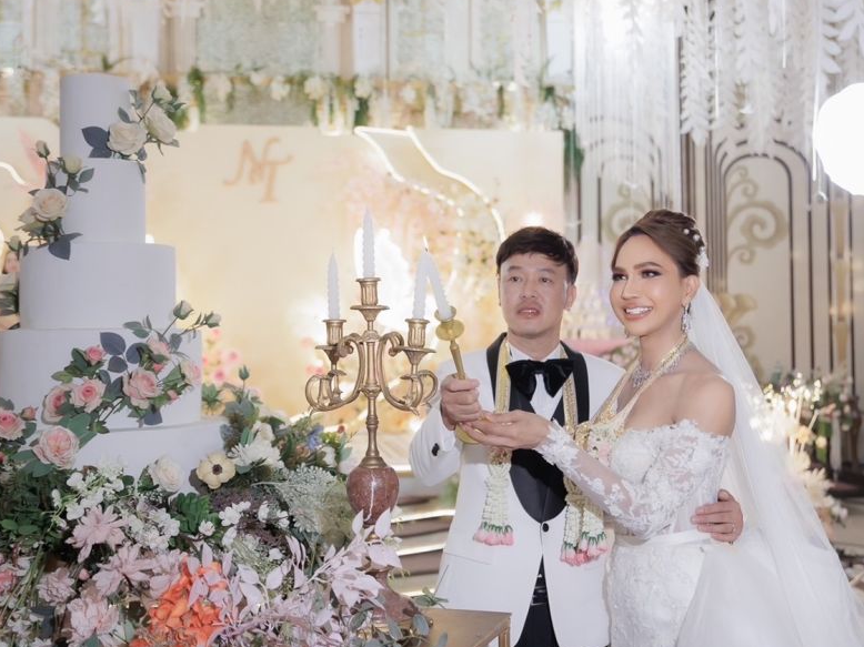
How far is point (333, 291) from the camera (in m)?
2.27
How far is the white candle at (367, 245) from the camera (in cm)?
212.5
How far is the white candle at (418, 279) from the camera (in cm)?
209.4
